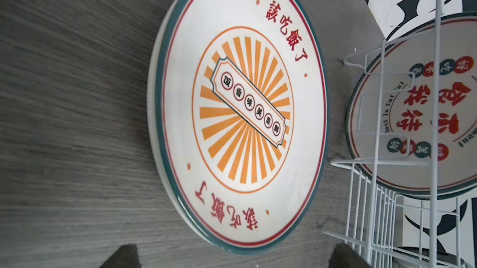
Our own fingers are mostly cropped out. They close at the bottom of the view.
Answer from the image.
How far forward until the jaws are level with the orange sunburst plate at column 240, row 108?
11.4 centimeters

